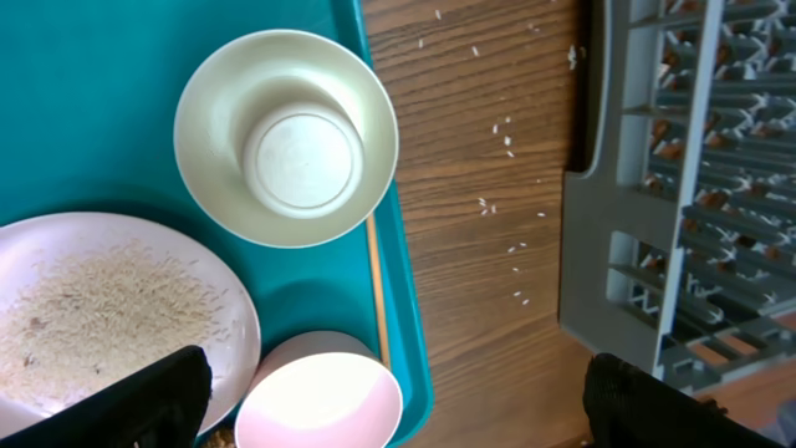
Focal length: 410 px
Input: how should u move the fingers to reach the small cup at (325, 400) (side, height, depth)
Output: left: 6.1 cm, down: 20.9 cm, forward: 16.8 cm
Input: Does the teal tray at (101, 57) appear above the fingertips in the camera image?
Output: yes
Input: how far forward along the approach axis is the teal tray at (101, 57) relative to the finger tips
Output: 17.0 cm
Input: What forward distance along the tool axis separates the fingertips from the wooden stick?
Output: 19.2 cm
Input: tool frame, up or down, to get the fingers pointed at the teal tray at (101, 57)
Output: up
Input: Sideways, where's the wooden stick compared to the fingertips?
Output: left: 1.6 cm
